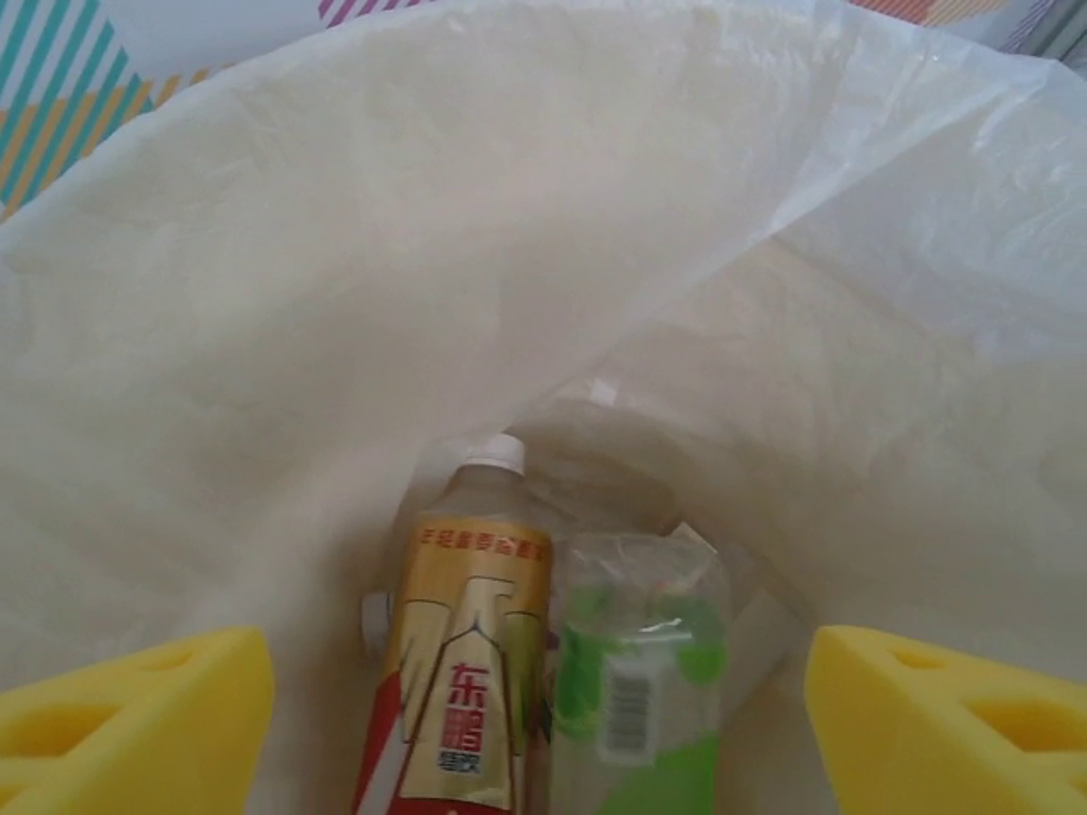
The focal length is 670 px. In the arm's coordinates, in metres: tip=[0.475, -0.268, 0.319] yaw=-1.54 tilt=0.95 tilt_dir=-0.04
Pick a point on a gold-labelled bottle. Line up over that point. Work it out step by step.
Gold-labelled bottle: at (462, 663)
Spot straight below the gripper: (494, 726)
Gap right in the image ~ -0.013 m
Gap up in the image ~ 0.022 m
Image right, in the arm's axes = (cos(yaw), sin(yaw)) = (cos(-1.54), sin(-1.54)) = (0.031, -1.000)
Image up, in the arm's axes = (-sin(yaw), cos(yaw)) = (1.000, 0.031)
Move = gap right * image right + gap up * image up = -0.013 * (0.031, -1.000) + 0.022 * (1.000, 0.031) = (0.022, 0.014) m
Target = tip + move = (0.475, -0.268) + (0.022, 0.014) = (0.497, -0.254) m
Length of the move = sqrt(0.022**2 + 0.014**2) = 0.026 m
Lined up already (within 0.02 m)? 0.026 >= 0.02, so no
